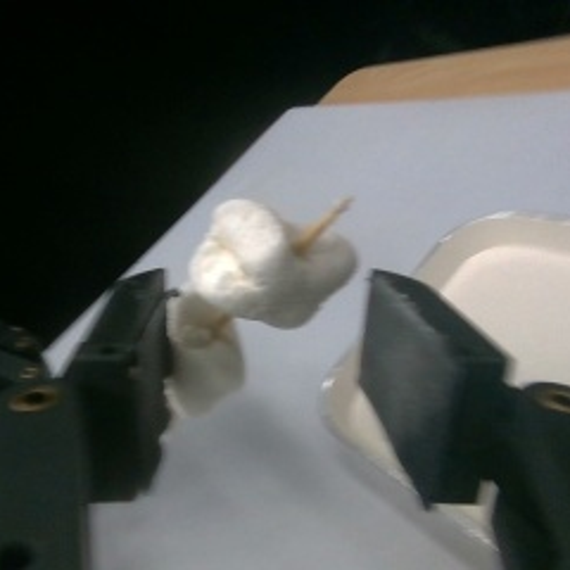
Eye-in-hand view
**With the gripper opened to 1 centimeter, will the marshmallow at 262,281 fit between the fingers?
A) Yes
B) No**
B) No

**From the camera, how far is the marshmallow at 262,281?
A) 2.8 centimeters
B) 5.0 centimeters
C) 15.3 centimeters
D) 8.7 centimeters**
D) 8.7 centimeters

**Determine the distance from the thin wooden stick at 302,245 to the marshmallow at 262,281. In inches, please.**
0.4 inches

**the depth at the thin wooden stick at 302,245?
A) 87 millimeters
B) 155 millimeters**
A) 87 millimeters

